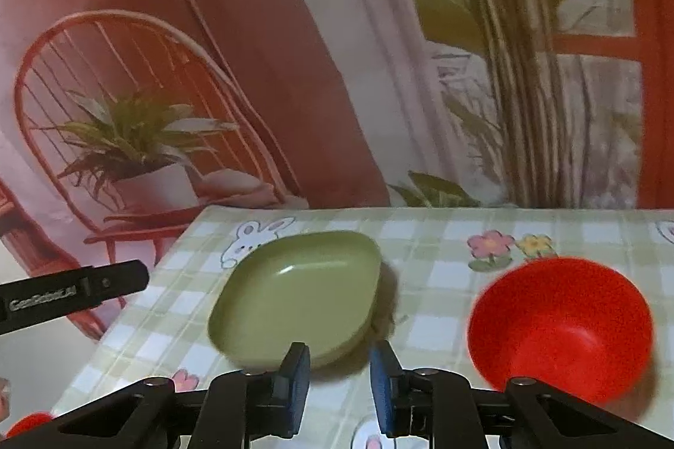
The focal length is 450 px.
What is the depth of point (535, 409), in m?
0.07
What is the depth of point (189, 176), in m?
0.58
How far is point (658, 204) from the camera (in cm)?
36.8
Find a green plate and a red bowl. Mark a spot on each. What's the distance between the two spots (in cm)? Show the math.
Green plate: pixel (310, 287), depth ≈ 40.0 cm
Red bowl: pixel (561, 321), depth ≈ 28.1 cm
Gap across the image ≈ 18.2 cm
Depth gap = 40.0 − 28.1 = 11.9 cm
Straight-line distance = √(gap across the image² + depth gap²) = √(18.2² + 11.9²) = 21.7 cm
